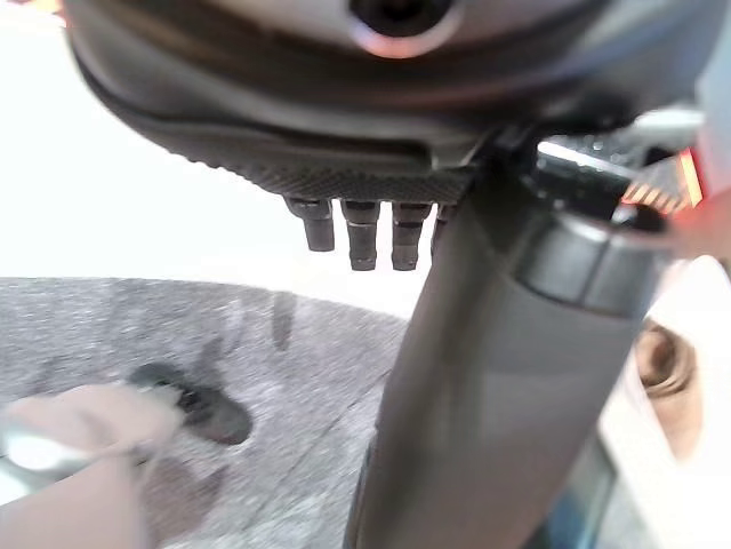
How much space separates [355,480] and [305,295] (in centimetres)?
36.7

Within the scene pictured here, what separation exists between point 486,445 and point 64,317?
2.118 feet

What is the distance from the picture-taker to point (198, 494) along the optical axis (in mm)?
547

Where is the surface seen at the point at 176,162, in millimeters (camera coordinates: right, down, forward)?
(-350, -213, 590)

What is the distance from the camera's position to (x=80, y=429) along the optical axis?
0.894 feet

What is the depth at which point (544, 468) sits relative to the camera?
0.071 metres

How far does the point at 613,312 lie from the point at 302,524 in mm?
711

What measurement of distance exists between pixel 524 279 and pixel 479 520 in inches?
2.24

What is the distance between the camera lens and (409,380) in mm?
82

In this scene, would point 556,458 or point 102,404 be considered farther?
point 102,404

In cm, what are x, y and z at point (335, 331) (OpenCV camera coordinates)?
(-9.1, 8.4, 67.5)

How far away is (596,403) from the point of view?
0.217 ft

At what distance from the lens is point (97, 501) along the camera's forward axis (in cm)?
23.1

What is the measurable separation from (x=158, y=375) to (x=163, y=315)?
0.094 m

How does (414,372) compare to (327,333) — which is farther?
(327,333)

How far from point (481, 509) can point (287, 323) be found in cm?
59.2

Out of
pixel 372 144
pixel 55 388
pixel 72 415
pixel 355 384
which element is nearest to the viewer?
pixel 372 144

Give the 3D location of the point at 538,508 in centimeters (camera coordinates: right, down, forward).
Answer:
(3.4, 4.7, 7.4)

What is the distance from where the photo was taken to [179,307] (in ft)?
1.854

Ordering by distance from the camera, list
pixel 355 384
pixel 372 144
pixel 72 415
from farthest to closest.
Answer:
pixel 355 384
pixel 72 415
pixel 372 144

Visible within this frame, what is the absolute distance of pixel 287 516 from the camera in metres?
0.600

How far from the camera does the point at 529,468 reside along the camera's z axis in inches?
2.83
